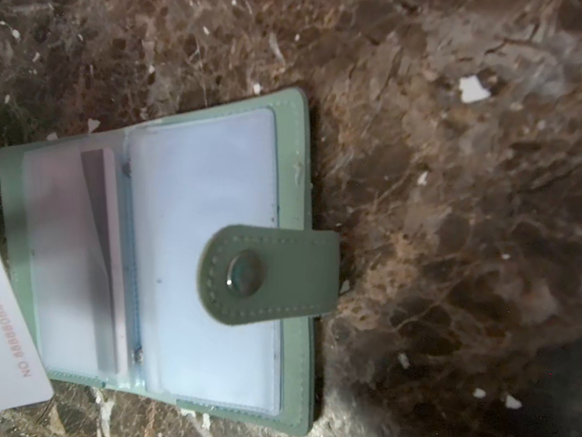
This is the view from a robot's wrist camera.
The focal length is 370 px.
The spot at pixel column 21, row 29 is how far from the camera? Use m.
About 0.190 m.
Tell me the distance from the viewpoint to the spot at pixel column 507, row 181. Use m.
About 0.101 m.
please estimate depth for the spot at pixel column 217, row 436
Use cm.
About 13.6 cm.
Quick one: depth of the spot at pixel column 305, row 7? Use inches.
About 5.0 in.
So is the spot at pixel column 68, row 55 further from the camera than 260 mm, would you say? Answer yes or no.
No.
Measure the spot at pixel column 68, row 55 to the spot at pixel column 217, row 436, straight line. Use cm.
About 16.9 cm.
